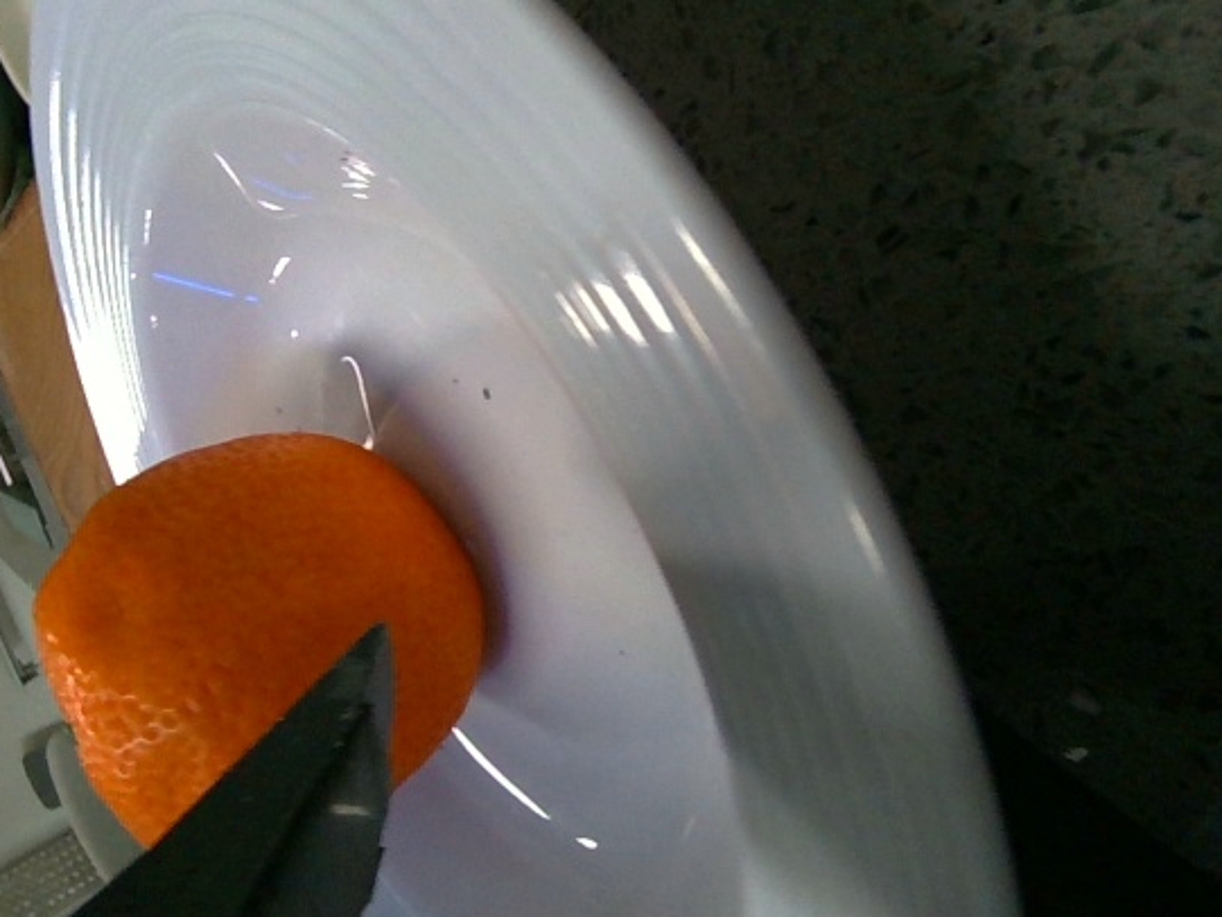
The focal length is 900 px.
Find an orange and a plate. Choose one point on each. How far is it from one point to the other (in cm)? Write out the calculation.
Orange: at (229, 570), depth ≈ 13.2 cm
Plate: at (360, 202), depth ≈ 13.0 cm
Difference across the image ≈ 5.7 cm
Depth difference = 13.2 − 13.0 = 0.2 cm
Distance = √(difference across the image² + depth difference²) = √(5.7² + 0.2²) = 5.7 cm
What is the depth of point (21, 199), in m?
0.289
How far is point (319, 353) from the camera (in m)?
0.167
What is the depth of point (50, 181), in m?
0.169
